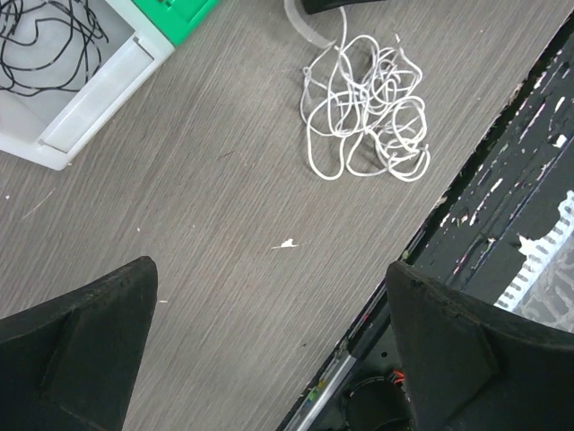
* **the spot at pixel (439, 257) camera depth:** 371 millimeters
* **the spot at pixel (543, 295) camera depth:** 400 millimeters
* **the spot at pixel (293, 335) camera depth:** 372 millimeters
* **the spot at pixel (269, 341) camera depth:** 370 millimeters
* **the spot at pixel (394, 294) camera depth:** 138 millimeters
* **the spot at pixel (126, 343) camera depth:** 117 millimeters
